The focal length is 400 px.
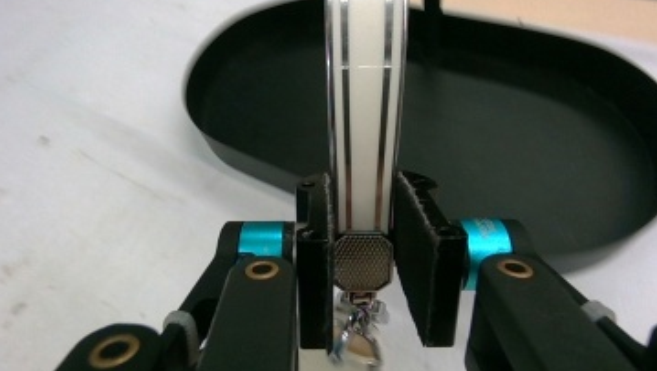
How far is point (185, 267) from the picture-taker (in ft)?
0.75

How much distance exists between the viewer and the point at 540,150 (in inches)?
9.19

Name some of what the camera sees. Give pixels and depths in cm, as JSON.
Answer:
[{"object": "oval black tray", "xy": [575, 137], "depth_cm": 23.4}, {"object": "slim white-and-silver metal bar", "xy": [365, 110], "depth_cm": 8.6}]

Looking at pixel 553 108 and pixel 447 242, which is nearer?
pixel 447 242

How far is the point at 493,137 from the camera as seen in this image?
0.24 meters

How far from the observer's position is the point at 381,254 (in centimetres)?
9.7

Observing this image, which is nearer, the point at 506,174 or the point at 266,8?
the point at 506,174

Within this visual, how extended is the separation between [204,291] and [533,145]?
0.22m

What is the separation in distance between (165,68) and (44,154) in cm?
11.6

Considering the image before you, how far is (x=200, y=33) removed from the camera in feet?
1.18

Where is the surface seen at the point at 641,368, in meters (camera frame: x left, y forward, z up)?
(-0.044, 0.056, -0.026)

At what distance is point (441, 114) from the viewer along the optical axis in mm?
261

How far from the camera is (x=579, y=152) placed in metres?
0.23

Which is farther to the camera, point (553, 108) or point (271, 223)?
point (553, 108)

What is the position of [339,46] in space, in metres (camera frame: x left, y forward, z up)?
(-0.002, 0.083, 0.029)

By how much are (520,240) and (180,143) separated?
25.6cm

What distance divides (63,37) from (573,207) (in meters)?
0.47

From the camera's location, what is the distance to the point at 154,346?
0.176 feet
